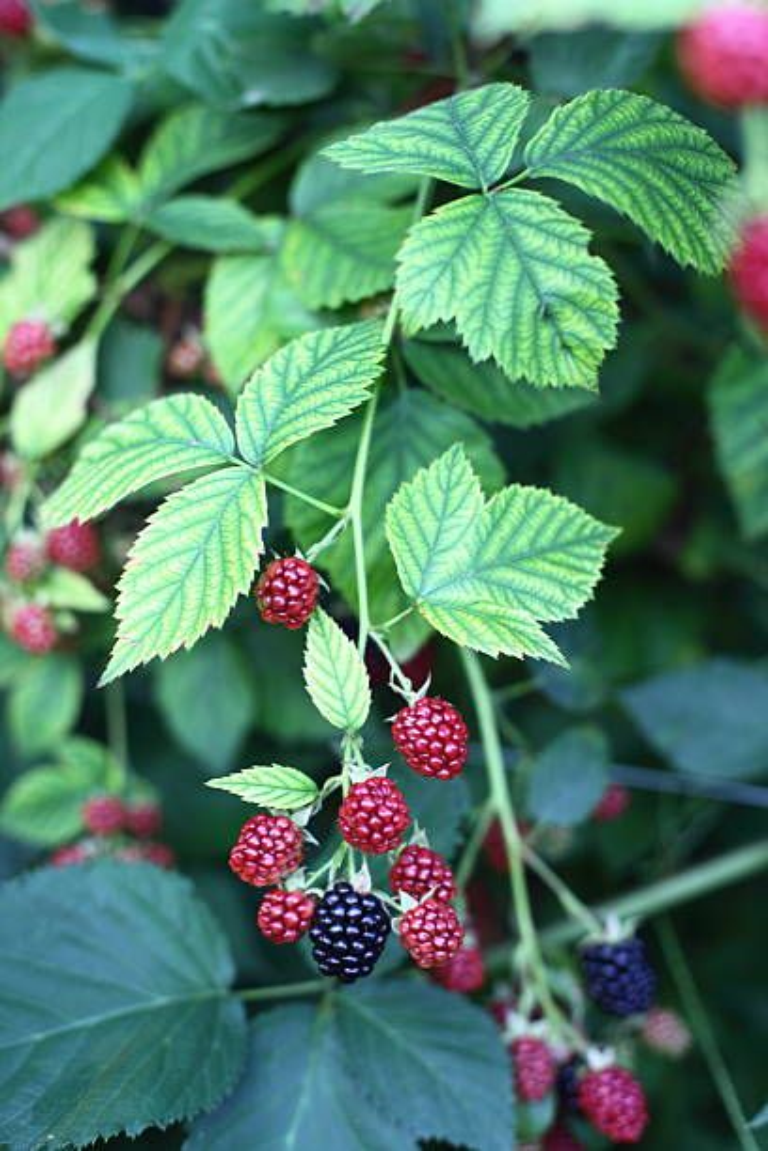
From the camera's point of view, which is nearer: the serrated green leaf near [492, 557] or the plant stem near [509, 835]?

the serrated green leaf

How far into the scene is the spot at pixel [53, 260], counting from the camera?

23.9 inches

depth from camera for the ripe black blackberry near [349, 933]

16.7 inches

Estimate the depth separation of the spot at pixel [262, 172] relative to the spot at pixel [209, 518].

6.7 inches

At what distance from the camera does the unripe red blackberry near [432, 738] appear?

16.7 inches

